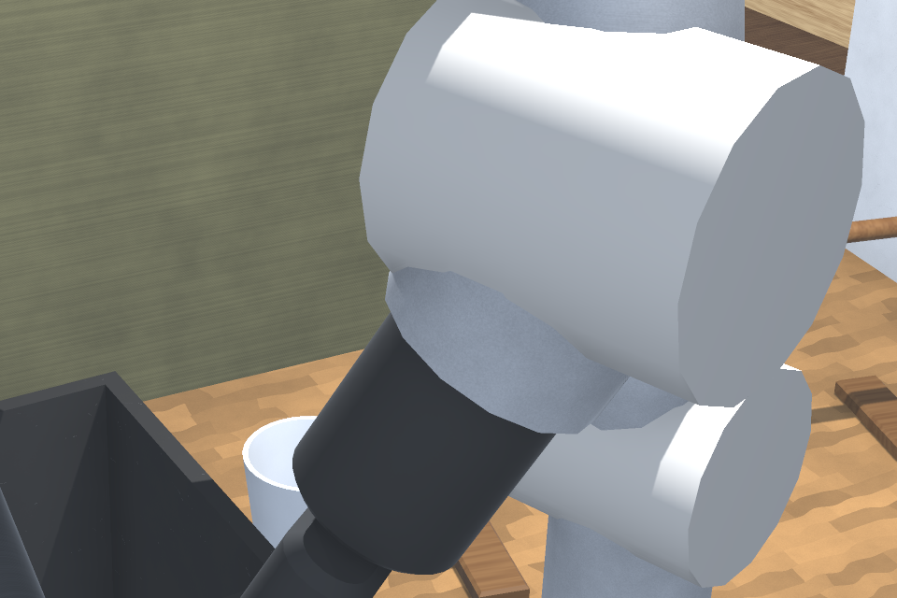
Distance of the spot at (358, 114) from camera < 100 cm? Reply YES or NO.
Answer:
NO.
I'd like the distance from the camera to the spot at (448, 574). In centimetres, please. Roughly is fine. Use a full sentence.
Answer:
The distance from the camera to the spot at (448, 574) is 118 cm.
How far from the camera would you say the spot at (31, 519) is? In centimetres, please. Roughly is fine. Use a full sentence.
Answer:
The camera sees the spot at (31, 519) at a depth of 104 cm.
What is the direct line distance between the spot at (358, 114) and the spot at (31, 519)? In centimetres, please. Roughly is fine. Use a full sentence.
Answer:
The distance separating the spot at (358, 114) and the spot at (31, 519) is roughly 66 cm.
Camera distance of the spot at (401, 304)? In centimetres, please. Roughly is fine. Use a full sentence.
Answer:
From the lens, the spot at (401, 304) is about 65 cm away.
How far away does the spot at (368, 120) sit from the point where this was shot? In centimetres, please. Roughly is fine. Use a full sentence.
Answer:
The spot at (368, 120) has a depth from the camera of 163 cm.
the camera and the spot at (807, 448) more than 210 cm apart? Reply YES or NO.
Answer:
NO.
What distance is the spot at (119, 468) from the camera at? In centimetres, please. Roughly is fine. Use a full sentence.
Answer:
In camera coordinates, the spot at (119, 468) has a depth of 103 cm.
